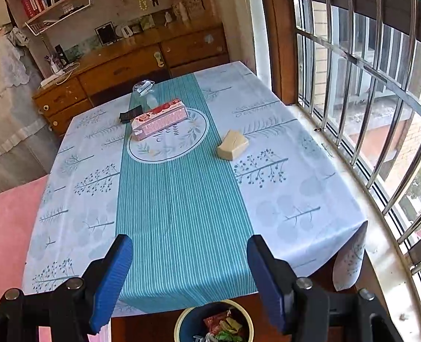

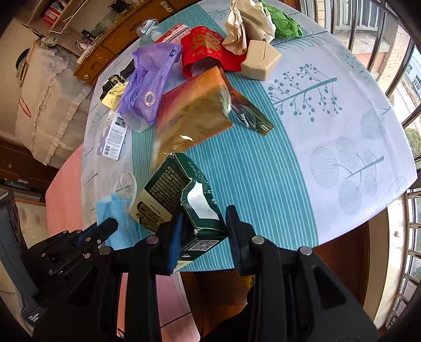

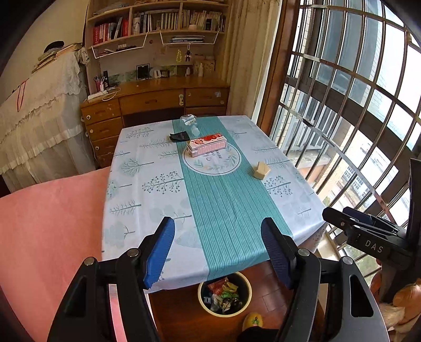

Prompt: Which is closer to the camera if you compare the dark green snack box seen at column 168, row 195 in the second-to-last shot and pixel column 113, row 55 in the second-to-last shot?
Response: The dark green snack box seen at column 168, row 195 in the second-to-last shot.

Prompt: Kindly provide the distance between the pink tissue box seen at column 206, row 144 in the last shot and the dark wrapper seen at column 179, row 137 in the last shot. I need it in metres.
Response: 0.139 metres.

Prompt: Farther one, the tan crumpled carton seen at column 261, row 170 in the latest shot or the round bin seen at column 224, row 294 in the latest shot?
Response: The round bin.

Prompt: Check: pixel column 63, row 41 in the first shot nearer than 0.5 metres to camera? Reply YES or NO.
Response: NO.

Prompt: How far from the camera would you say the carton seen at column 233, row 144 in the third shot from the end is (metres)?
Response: 0.418 metres.

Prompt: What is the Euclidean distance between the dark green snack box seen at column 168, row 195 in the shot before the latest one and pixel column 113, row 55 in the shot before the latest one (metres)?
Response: 1.128 metres.

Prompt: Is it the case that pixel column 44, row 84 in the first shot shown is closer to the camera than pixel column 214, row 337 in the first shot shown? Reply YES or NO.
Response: NO.

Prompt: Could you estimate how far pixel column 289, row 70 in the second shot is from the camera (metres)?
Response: 0.155 metres.

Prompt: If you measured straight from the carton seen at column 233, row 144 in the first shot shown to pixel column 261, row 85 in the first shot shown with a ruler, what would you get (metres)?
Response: 0.270 metres.

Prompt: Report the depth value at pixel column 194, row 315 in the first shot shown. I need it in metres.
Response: 0.628 metres.

